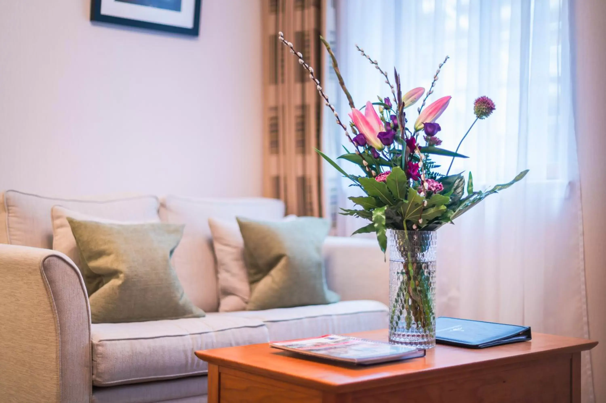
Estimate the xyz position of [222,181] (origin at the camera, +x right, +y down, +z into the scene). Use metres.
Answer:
(-0.43, -0.11, 3.59)

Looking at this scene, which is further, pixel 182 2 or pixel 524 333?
pixel 182 2

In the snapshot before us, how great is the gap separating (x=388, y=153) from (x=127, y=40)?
1.95 meters

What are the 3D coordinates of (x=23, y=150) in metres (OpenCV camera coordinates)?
(-1.23, -0.22, 2.96)

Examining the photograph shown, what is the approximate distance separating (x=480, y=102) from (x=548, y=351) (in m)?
0.67

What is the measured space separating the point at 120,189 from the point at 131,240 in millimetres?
829

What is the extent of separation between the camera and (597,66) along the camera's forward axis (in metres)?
2.49

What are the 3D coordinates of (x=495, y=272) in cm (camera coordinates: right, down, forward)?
(80, 30, 282)

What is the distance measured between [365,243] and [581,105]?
3.45 feet

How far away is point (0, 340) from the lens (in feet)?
6.96

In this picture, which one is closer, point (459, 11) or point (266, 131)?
point (459, 11)

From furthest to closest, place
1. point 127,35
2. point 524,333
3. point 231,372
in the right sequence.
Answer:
point 127,35
point 524,333
point 231,372

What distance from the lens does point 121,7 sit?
10.5 ft

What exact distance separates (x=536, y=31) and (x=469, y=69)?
0.33 meters

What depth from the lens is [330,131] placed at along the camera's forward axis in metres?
3.51

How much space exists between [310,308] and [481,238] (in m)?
0.79

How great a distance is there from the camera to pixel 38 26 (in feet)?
9.88

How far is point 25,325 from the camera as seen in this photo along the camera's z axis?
6.62ft

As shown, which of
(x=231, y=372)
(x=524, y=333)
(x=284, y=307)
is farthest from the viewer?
(x=284, y=307)

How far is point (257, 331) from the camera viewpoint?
7.70 feet

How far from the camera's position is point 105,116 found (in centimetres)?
318

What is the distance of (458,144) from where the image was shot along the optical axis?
2.99 metres
